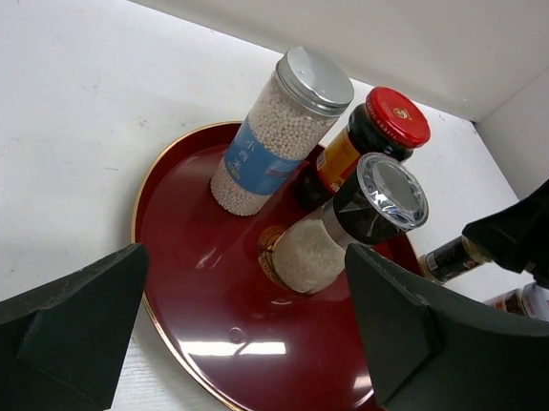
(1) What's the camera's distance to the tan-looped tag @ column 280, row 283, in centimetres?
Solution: I don't see any tan-looped tag in this image.
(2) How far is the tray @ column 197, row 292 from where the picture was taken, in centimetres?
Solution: It's 29.3 cm away.
